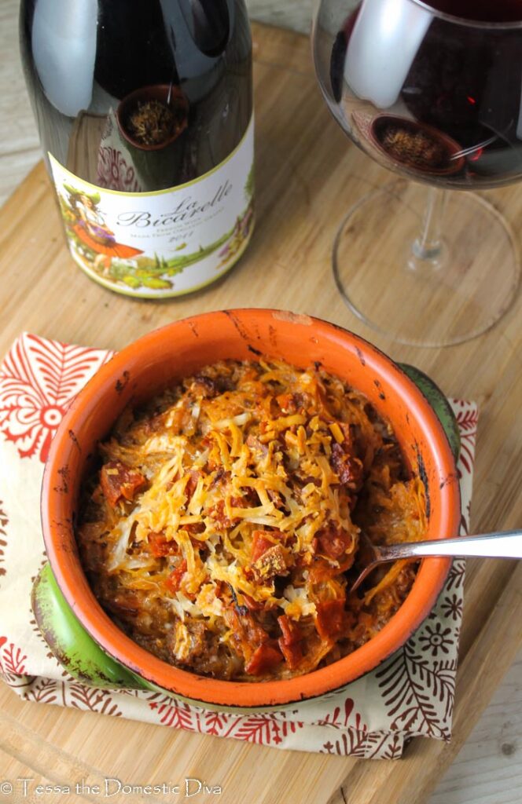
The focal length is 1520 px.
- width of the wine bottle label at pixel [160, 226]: 8 cm.
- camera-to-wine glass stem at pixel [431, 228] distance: 67 cm.
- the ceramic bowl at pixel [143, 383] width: 15 cm.
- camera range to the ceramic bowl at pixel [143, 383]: 58 cm.
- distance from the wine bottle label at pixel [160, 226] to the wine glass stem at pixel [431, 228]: 13 cm.
